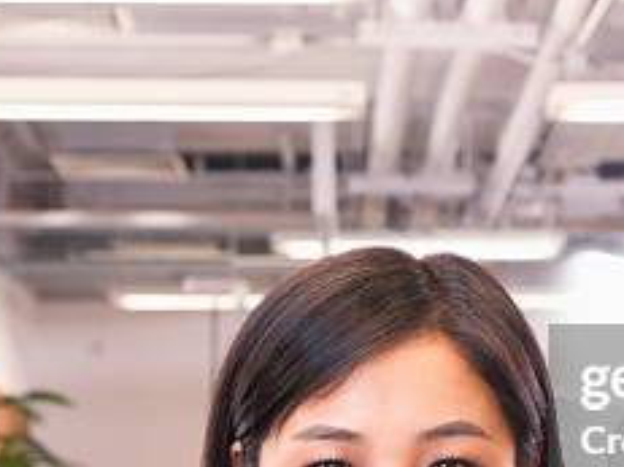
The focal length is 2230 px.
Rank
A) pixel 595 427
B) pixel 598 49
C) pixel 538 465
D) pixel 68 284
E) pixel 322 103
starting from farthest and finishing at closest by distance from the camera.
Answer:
pixel 68 284 > pixel 598 49 > pixel 322 103 > pixel 538 465 > pixel 595 427

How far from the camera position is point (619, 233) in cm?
1020

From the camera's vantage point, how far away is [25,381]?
10706mm

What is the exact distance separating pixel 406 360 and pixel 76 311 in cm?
914

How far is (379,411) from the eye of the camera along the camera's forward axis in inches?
61.0

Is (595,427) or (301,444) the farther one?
(301,444)

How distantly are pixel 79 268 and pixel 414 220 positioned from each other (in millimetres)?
1528

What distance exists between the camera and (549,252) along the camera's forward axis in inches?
339

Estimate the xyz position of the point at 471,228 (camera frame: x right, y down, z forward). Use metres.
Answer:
(0.70, -0.02, 9.85)

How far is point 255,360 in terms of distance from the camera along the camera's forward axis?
5.51 feet

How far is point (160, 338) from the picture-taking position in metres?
11.1

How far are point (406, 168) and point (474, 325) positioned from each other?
830cm

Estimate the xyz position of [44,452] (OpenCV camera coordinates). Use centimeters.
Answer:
(-107, 87, 898)

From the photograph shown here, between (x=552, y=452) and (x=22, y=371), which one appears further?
(x=22, y=371)

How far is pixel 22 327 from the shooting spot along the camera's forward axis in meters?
10.4

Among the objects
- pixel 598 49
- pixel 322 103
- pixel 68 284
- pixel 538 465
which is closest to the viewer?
pixel 538 465

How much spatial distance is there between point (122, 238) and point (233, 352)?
820 centimetres

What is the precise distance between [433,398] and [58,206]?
8189mm

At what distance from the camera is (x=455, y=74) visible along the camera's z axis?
295 inches

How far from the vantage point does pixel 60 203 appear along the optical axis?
9674mm

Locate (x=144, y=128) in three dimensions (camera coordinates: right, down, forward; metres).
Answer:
(-0.65, -0.41, 8.75)

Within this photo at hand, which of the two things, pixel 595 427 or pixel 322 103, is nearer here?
pixel 595 427

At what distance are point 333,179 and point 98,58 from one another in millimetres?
1737
